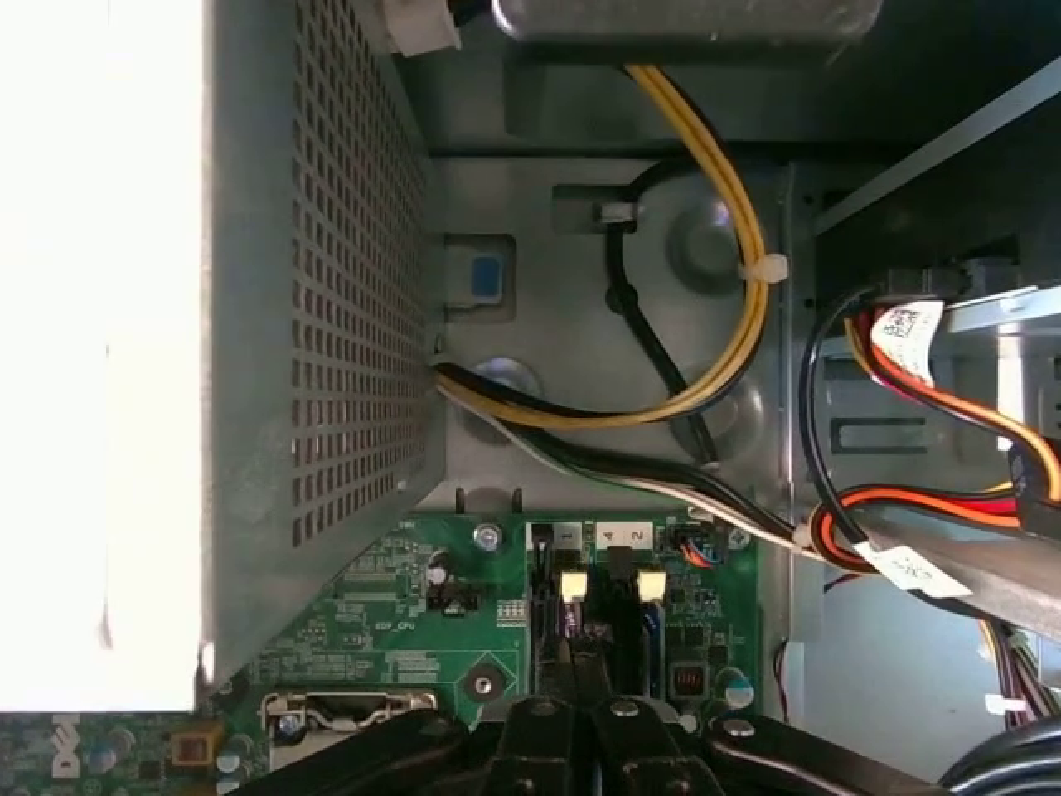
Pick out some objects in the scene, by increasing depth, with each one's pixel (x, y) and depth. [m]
yellow cable bundle: [698, 140], 0.118 m
white cable connector: [771, 267], 0.125 m
black cable: [823, 483], 0.133 m
black cable: [1027, 735], 0.141 m
black cable: [499, 392], 0.172 m
white cable connector: [650, 586], 0.172 m
white cable connector: [574, 584], 0.175 m
black cable: [589, 458], 0.186 m
green motherboard: [435, 612], 0.191 m
black cable: [670, 168], 0.200 m
black cable: [624, 296], 0.200 m

